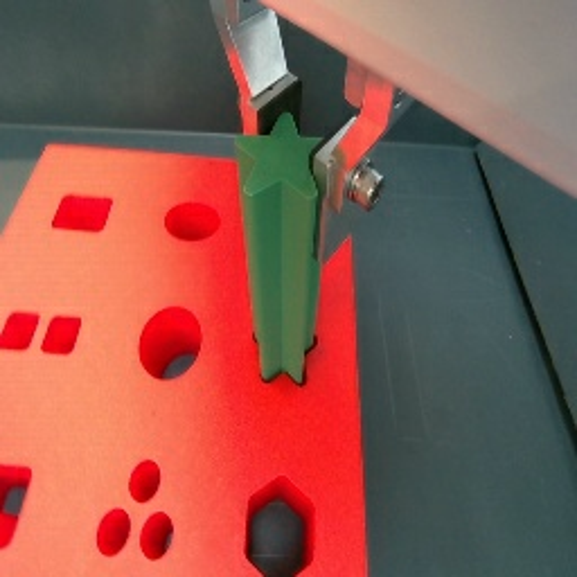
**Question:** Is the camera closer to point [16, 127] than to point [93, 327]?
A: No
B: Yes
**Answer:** A

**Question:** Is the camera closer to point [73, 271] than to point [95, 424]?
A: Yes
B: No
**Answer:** B

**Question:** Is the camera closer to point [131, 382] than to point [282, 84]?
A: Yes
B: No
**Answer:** B

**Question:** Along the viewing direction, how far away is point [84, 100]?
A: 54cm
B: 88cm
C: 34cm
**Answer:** C

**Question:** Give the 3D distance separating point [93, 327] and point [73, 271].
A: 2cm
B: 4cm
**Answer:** B

